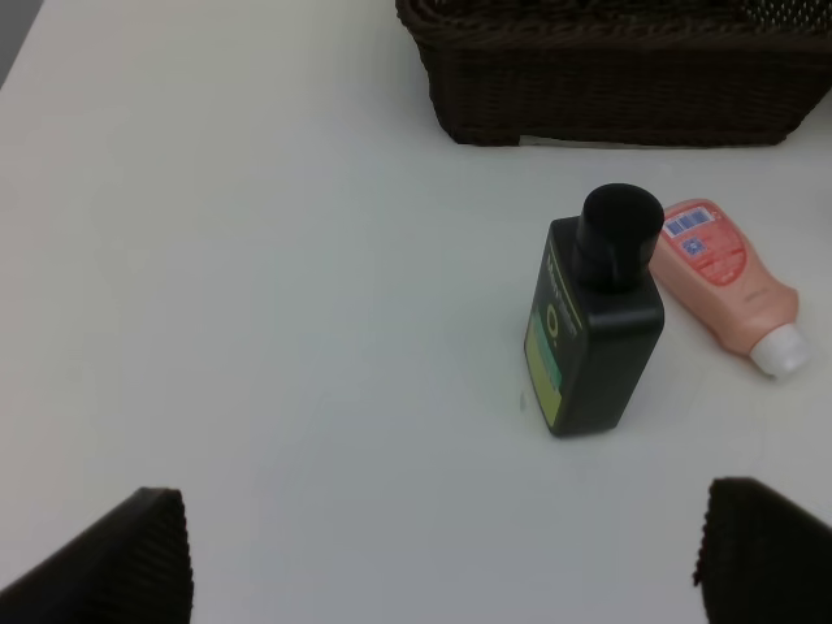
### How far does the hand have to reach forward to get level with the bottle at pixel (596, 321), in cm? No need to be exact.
20

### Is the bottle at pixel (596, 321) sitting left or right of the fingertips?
right

